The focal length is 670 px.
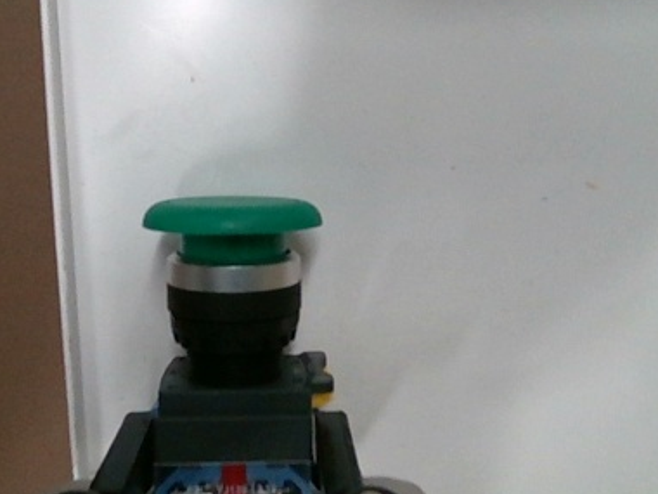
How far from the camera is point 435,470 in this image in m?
0.183

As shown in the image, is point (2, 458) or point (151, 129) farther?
point (2, 458)

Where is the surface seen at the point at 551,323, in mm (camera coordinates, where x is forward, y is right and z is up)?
(180, 57, -19)

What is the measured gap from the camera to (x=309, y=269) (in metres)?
0.170

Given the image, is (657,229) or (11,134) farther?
(11,134)

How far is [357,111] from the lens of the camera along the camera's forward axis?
0.548ft

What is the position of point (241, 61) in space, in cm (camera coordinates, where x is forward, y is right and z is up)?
(16.2, -2.2, 4.6)

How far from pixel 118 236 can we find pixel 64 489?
61 millimetres

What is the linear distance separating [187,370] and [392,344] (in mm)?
55

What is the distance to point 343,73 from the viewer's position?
166 mm

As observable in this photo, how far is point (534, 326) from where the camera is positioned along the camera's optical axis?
0.179m

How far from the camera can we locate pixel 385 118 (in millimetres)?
168

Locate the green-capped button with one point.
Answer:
[234,219]

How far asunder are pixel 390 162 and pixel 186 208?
0.189 feet

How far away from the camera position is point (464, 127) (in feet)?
0.561

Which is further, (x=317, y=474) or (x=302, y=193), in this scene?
(x=302, y=193)

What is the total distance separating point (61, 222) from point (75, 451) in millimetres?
58

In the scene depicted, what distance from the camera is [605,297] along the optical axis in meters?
0.181

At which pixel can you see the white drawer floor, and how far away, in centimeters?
(534,182), 17.5 centimeters
